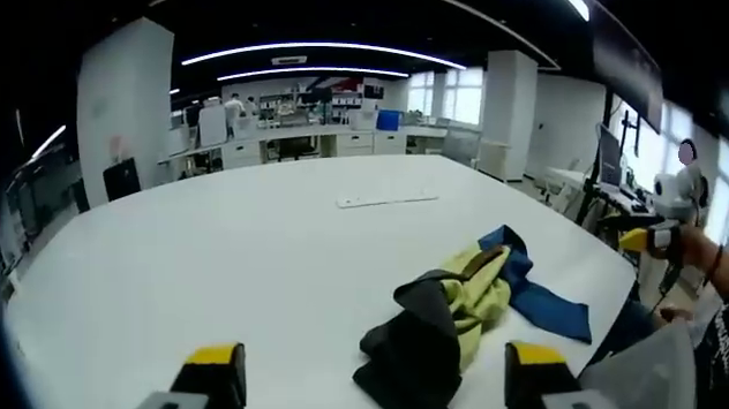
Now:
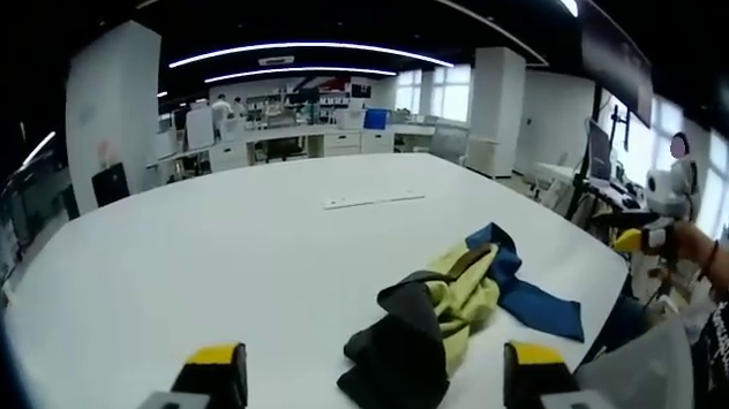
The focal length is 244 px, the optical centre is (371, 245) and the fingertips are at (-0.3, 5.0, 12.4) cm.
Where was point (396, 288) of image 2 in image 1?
[412, 286]
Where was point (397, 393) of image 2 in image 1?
[411, 387]
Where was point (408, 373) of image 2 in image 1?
[423, 368]
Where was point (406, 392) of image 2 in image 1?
[420, 387]
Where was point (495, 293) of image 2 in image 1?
[506, 293]
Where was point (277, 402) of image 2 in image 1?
[290, 397]
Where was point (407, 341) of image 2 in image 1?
[423, 337]
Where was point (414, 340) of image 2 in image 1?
[430, 336]
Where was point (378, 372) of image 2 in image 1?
[393, 367]
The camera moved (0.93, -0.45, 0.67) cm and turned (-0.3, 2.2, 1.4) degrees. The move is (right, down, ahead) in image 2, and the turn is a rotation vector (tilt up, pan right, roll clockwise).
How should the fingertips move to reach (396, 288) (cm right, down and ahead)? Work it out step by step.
In image 1: (412, 286)
Lens distortion: small
Without the rotation = (412, 286) rotated by (0.3, -2.2, -1.4) degrees = (403, 284)
Disparity in x = 403 − 396 = 7 px, too small to triangulate
Depth by eye ≈ 28.7 cm
Right of the camera ≈ 3.0 cm
Down from the camera ≈ 5.2 cm
From the fingertips = (right, down, depth) − fingertips = (3.0, 5.2, 28.7) − (-0.3, 5.0, 12.4) = (3.3, 0.2, 16.3) cm
Between the fingers? no
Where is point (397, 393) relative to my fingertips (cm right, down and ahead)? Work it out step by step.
In image 1: (411, 387)
Lens distortion: too large to triangulate
Depth by eye ≈ 19.6 cm
Right of the camera ≈ 2.4 cm
Down from the camera ≈ 13.8 cm
From the fingertips = (right, down, depth) − fingertips = (2.4, 13.8, 19.6) − (-0.3, 5.0, 12.4) = (2.7, 8.8, 7.2) cm
Between the fingers? no
